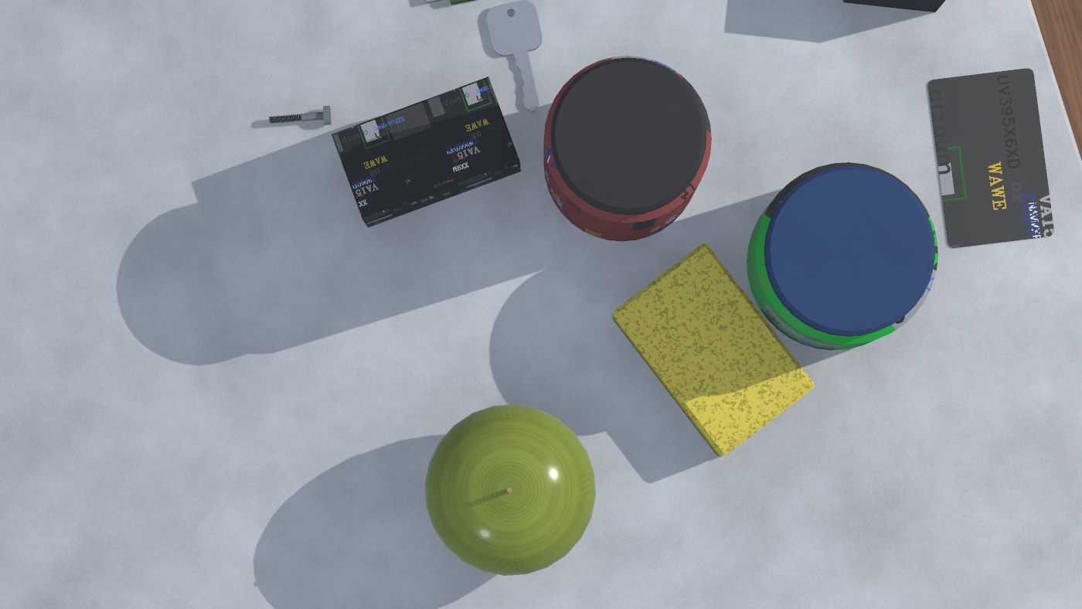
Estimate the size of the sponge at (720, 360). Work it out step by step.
Actual size ≈ 9.0 cm
Endpoints: (657, 277), (767, 422)
Apparent size = √((767 − 657)² + (422 − 277)²) = 182 px
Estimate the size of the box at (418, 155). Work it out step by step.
Actual size ≈ 8.1 cm
Endpoints: (349, 181), (505, 123)
Apparent size = √((505 − 349)² + (181 − 123)²) = 166 px
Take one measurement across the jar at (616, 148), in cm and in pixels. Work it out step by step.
Actual size ≈ 7.7 cm
Endpoints: (544, 146), (710, 151)
Apparent size = √((710 − 544)² + (151 − 146)²) = 166 px
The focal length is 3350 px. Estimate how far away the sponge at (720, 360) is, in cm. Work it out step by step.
Distance = focal length × actual size / apparent size = 3350 × 9.0 / 182 = 165.7 cm
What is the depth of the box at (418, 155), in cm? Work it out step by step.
Distance = focal length × actual size / apparent size = 3350 × 8.1 / 166 = 163.5 cm
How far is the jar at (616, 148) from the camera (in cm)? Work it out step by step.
Distance = focal length × actual size / apparent size = 3350 × 7.7 / 166 = 155.4 cm
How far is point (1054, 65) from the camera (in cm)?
248.8
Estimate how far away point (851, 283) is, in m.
1.592
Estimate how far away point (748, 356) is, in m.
1.659
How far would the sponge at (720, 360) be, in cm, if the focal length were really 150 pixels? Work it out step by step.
Distance = focal length × actual size / apparent size = 150 × 9.0 / 182 = 7.4 cm
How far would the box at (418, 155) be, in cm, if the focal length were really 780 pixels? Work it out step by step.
Distance = focal length × actual size / apparent size = 780 × 8.1 / 166 = 38.1 cm
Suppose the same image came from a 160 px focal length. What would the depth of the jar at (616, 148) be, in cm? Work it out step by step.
Distance = focal length × actual size / apparent size = 160 × 7.7 / 166 = 7.4 cm
